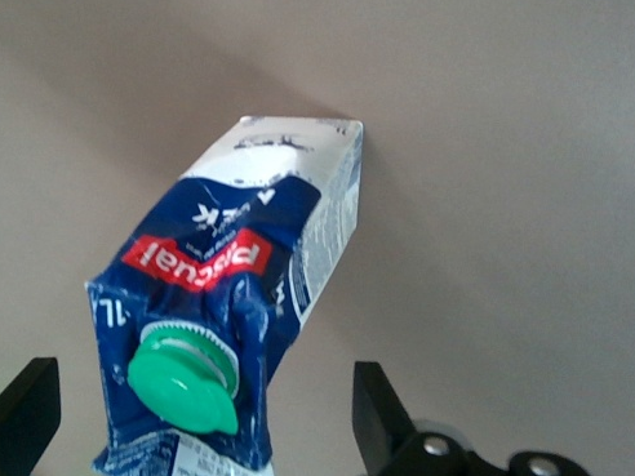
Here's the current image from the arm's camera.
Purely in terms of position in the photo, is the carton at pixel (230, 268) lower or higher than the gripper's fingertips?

higher

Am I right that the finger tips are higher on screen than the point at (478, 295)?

no

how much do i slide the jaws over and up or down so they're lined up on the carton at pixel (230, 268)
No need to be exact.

1 centimetre right, 4 centimetres up

